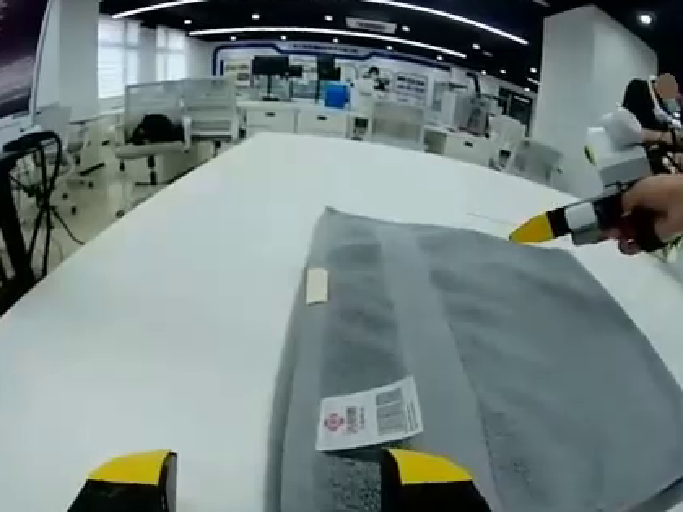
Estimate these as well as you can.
Prompt: What is the distance between the camera and the spot at x=195, y=189?
Response: Depth: 451 millimetres.

Prompt: Let me know the depth of the spot at x=404, y=470.
Response: Roughly 90 millimetres.

Prompt: Can you tell how far the spot at x=316, y=420 is from the camera?
Response: I'd estimate 151 millimetres.

Prompt: Is it the case that the spot at x=278, y=10 is closer to the camera than the spot at x=356, y=265?
Response: No.

Prompt: Can you tell me whether the spot at x=374, y=54 or the spot at x=381, y=306 is closer to the camera?
Response: The spot at x=381, y=306, by the look of it.

